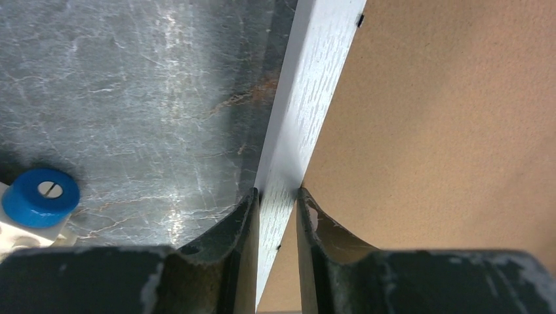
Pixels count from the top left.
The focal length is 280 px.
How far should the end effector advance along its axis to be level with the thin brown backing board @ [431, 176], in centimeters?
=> 1.7 centimetres
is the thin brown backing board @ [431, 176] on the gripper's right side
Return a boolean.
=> true
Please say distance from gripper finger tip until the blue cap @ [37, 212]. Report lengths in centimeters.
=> 11.1 centimetres
